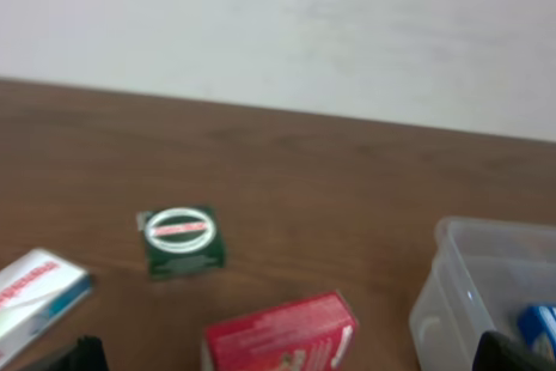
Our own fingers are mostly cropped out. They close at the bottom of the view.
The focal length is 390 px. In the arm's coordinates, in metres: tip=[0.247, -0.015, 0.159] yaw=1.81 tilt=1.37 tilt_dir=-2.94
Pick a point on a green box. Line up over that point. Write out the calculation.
Green box: pixel (178, 229)
Spot straight below the gripper: below the picture
Error right in the picture ≈ -0.067 m
Error up in the picture ≈ 0.199 m
Picture right, in the arm's axes = (cos(yaw), sin(yaw)) = (cos(1.81), sin(1.81)) = (-0.237, 0.972)
Picture up, in the arm's axes = (-sin(yaw), cos(yaw)) = (-0.972, -0.237)
Move = error right * picture right + error up * picture up = -0.067 * (-0.237, 0.972) + 0.199 * (-0.972, -0.237) = (-0.178, -0.112) m
Goal = tip + move = (0.247, -0.015) + (-0.178, -0.112) = (0.069, -0.127) m
Length of the move = sqrt((-0.178)^2 + (-0.112)^2) = 0.210 m
Already lined up (within 0.02 m)? 0.210 >= 0.02, so no
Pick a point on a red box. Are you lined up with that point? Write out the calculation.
Red box: pixel (272, 351)
Spot straight below the gripper: below the picture
Error right in the picture ≈ 0.011 m
Error up in the picture ≈ 0.064 m
Picture right, in the arm's axes = (cos(yaw), sin(yaw)) = (cos(1.81), sin(1.81)) = (-0.237, 0.972)
Picture up, in the arm's axes = (-sin(yaw), cos(yaw)) = (-0.972, -0.237)
Move = error right * picture right + error up * picture up = 0.011 * (-0.237, 0.972) + 0.064 * (-0.972, -0.237) = (-0.065, -0.004) m
Goal = tip + move = (0.247, -0.015) + (-0.065, -0.004) = (0.182, -0.019) m
Length of the move = sqrt((-0.065)^2 + (-0.004)^2) = 0.065 m
Lined up (within 0.02 m)? 0.065 >= 0.02, so no
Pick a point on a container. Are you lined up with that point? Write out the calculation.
Container: pixel (508, 265)
Spot straight below the gripper: below the picture
Error right in the picture ≈ 0.197 m
Error up in the picture ≈ 0.160 m
Picture right, in the arm's axes = (cos(yaw), sin(yaw)) = (cos(1.81), sin(1.81)) = (-0.237, 0.972)
Picture up, in the arm's axes = (-sin(yaw), cos(yaw)) = (-0.972, -0.237)
Move = error right * picture right + error up * picture up = 0.197 * (-0.237, 0.972) + 0.160 * (-0.972, -0.237) = (-0.202, 0.154) m
Goal = tip + move = (0.247, -0.015) + (-0.202, 0.154) = (0.045, 0.139) m
Length of the move = sqrt((-0.202)^2 + 0.154^2) = 0.254 m
Lined up (within 0.02 m)? 0.254 >= 0.02, so no
